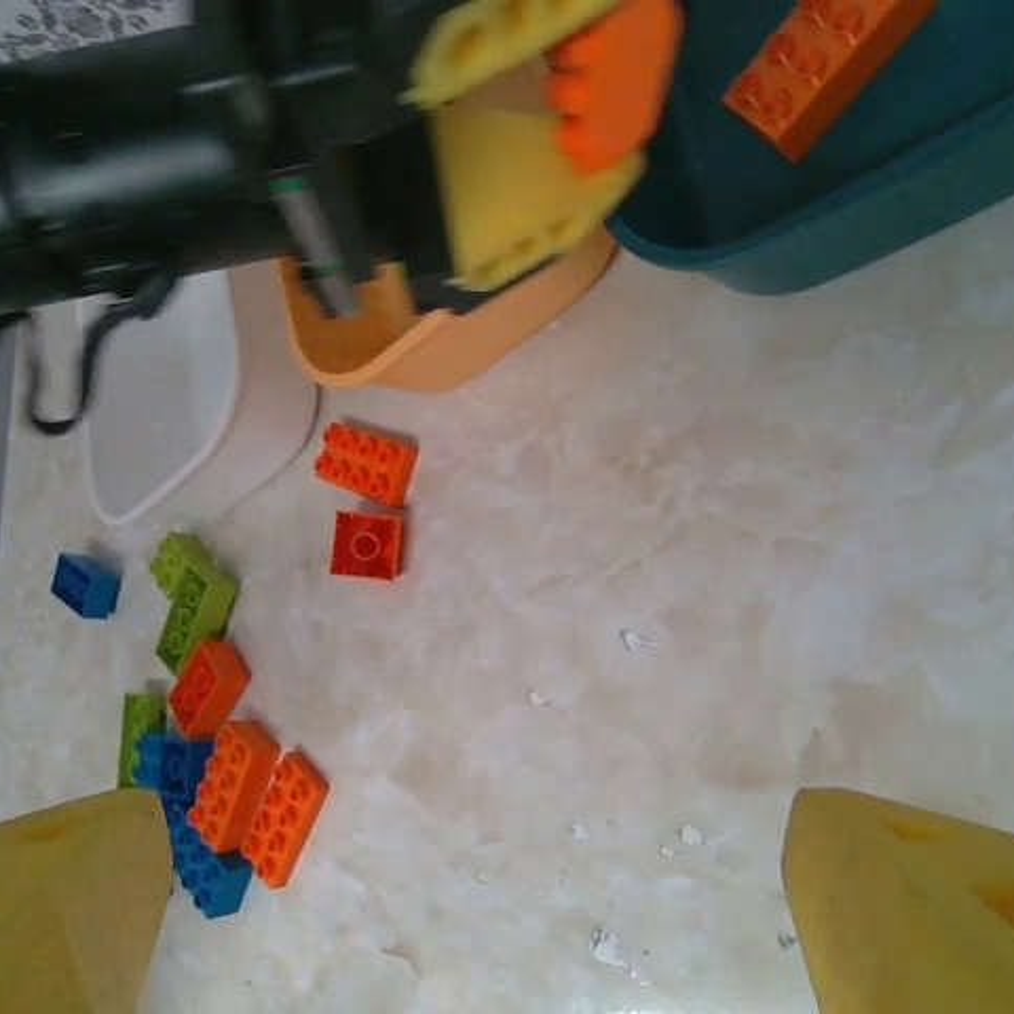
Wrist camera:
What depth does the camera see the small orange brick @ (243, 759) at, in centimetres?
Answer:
44.1
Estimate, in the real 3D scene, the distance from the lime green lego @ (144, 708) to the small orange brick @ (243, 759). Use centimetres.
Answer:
12.6
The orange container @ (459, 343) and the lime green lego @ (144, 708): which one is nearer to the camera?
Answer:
orange container
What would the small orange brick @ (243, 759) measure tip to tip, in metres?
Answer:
0.071
